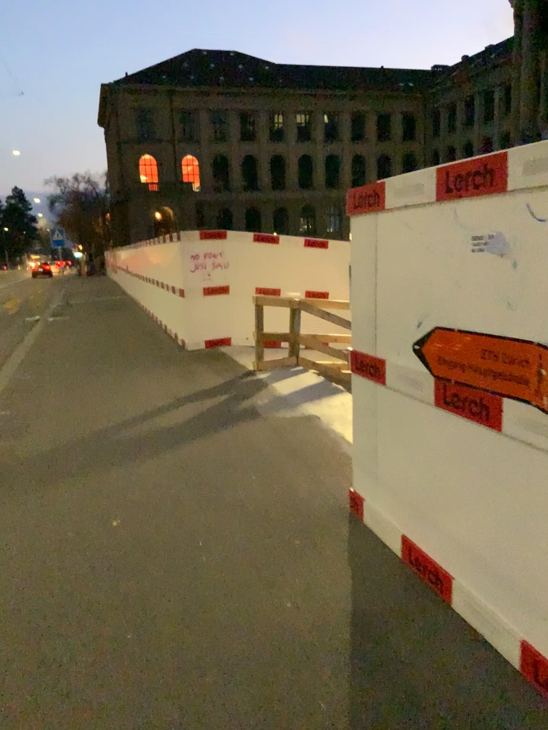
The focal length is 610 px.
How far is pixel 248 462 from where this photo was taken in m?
4.97

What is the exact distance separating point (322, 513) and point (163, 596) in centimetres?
128

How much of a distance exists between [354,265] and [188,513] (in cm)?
200

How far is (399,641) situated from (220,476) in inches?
89.9

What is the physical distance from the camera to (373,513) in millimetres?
3697

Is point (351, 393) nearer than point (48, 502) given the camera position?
Yes

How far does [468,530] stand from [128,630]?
5.48ft

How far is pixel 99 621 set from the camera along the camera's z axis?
298cm

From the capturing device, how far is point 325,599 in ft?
10.2

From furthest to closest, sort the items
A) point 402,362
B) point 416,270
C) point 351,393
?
point 351,393
point 402,362
point 416,270

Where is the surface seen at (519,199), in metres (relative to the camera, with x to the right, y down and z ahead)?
(0.93, -0.60, 2.31)

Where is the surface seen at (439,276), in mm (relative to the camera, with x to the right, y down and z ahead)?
(783, -377, 2857)

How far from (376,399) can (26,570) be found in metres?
2.28

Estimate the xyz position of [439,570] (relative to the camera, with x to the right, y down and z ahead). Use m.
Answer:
(0.85, 1.09, 3.10)

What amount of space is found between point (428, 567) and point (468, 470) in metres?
0.72

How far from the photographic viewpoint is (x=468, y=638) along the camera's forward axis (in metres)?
2.70

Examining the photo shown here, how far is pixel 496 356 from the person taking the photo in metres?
2.47

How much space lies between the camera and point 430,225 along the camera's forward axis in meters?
2.88

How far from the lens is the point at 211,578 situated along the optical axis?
333 centimetres

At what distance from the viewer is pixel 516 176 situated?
2.29m

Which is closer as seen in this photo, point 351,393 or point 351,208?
point 351,208

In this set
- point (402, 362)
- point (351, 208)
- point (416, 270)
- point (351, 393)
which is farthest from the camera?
point (351, 393)

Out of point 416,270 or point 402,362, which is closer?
point 416,270
